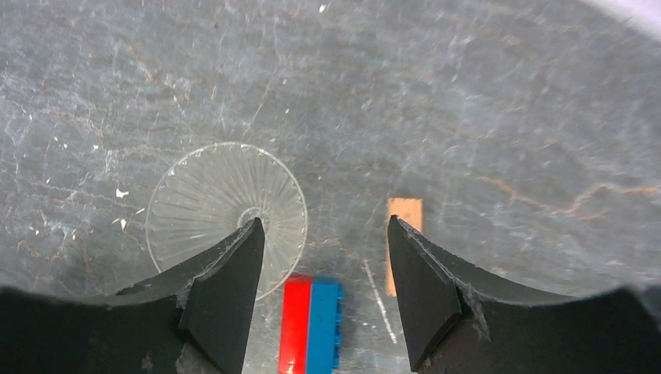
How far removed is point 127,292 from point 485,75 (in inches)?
11.79

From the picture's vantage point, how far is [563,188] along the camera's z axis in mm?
274

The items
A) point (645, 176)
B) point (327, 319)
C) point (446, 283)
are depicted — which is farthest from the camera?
point (645, 176)

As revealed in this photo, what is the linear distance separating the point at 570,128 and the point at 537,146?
0.106ft

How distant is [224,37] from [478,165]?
24.2cm

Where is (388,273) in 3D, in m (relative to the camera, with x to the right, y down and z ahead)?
(0.047, 0.068, 0.266)

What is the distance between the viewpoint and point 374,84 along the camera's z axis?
28.5 centimetres

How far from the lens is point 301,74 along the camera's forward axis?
28.7cm

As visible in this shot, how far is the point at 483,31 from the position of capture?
0.288 meters

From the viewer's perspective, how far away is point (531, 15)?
0.289 m

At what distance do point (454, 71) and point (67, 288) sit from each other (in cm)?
36.8

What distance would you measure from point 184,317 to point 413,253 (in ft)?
0.224

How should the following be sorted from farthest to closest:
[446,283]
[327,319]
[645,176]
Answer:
[645,176]
[327,319]
[446,283]

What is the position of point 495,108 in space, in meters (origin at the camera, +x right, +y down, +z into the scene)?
(0.140, -0.067, 0.281)

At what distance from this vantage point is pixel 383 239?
10.71 inches

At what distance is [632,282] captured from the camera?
26.6 cm

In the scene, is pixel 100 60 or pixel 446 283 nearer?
pixel 446 283

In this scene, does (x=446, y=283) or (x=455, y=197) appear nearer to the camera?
(x=446, y=283)

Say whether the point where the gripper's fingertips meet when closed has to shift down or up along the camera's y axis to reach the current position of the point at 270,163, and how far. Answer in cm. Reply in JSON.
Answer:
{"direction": "up", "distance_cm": 3.7}

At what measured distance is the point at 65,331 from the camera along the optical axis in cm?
4.2

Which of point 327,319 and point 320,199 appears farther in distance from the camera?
point 320,199

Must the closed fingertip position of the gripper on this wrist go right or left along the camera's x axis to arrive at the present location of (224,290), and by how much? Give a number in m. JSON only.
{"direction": "left", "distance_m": 0.027}

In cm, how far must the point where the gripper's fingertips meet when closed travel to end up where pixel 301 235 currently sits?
12.7

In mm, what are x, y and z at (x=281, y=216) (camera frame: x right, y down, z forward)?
(-39, 24, 275)

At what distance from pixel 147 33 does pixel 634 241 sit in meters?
0.443

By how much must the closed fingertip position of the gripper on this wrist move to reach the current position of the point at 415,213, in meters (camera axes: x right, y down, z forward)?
(0.069, 0.002, 0.110)

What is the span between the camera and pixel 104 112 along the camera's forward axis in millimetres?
286
